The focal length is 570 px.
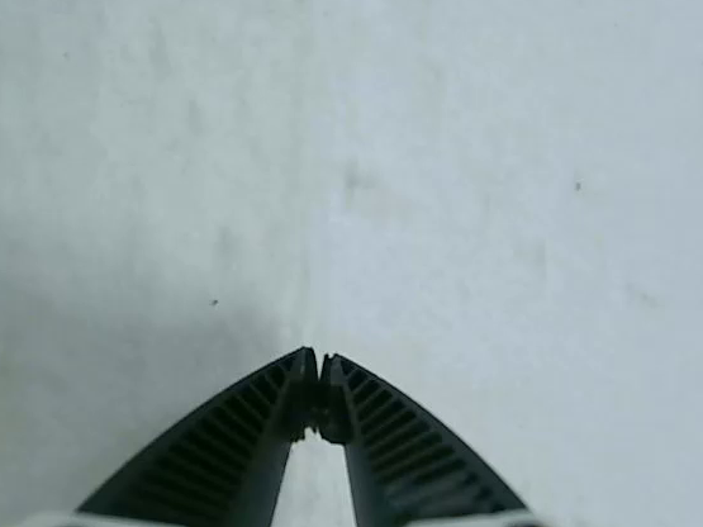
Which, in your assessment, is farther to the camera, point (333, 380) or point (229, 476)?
point (333, 380)

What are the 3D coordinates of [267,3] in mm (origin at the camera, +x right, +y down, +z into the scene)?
(-22, -70, 154)

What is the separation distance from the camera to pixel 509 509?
85 millimetres

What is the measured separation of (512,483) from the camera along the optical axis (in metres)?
0.181

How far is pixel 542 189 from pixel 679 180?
2.50 inches

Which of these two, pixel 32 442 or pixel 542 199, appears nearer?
pixel 32 442

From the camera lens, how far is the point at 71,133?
13.2cm

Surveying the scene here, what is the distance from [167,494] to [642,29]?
0.729 feet

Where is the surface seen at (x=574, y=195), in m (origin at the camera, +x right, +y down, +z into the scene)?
(0.077, -0.023, 0.200)

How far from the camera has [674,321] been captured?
21.4 centimetres

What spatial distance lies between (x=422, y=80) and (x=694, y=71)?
0.402ft

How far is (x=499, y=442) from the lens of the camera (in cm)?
18.1

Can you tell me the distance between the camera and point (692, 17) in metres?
0.225

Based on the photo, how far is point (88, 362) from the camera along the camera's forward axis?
5.18 inches

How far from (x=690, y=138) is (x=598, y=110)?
1.79 inches

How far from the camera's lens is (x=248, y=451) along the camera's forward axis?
0.097 meters

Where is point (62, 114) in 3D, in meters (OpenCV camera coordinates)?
(-0.067, -0.034, 0.132)

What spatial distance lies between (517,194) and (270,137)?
86mm

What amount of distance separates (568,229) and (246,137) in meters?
0.115

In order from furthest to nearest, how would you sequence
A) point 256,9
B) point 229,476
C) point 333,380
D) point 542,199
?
point 542,199
point 256,9
point 333,380
point 229,476

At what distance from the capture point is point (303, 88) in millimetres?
158

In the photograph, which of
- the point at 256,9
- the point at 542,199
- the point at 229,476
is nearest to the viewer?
the point at 229,476

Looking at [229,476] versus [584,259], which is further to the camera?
[584,259]
